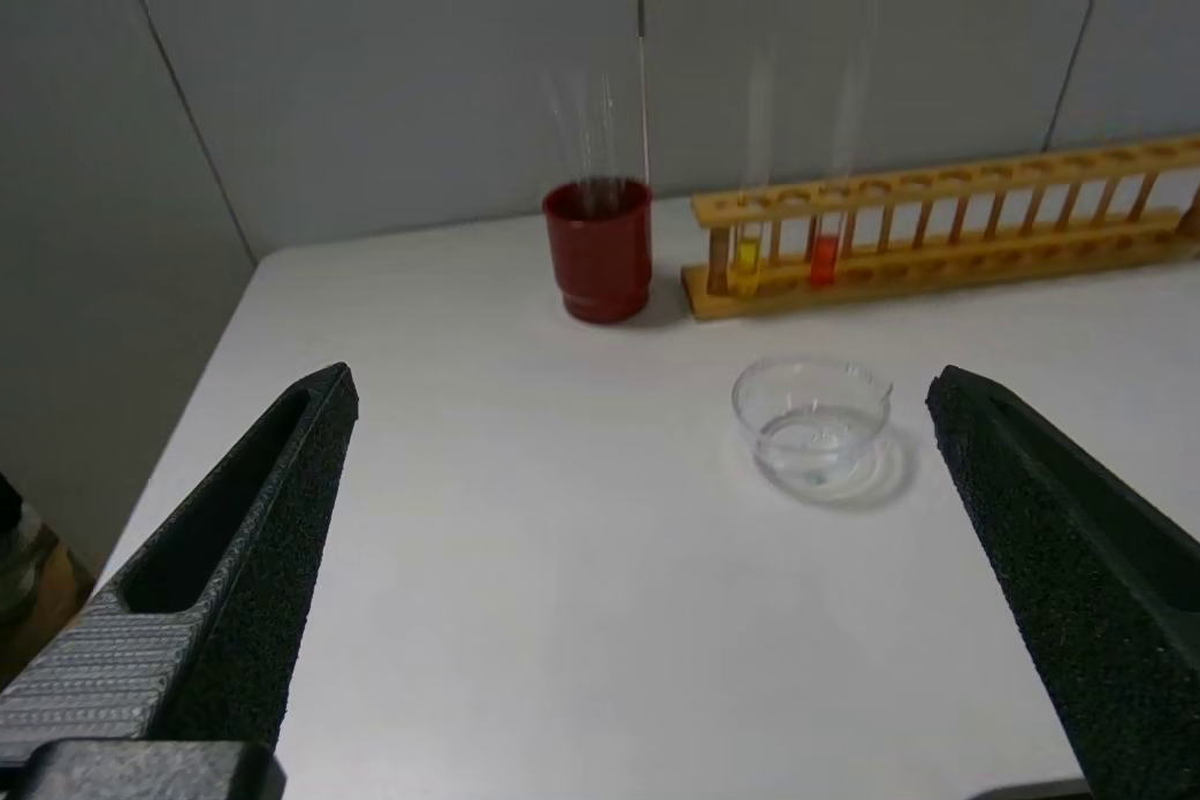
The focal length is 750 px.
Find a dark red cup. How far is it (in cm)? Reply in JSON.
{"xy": [597, 231], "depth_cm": 52.3}
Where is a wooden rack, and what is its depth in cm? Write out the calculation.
Pixel: (950, 257)
Opposite edges: (974, 163), (988, 282)
Size in pixels = √((988 - 974)² + (282 - 163)²) = 120 px
Actual size ≈ 9.1 cm
Depth = focal length × actual size / size in pixels = 750 × 9.1 / 120 = 56.9 cm
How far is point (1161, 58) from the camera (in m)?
0.68
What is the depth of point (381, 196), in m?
0.72
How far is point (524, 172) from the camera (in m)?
0.72
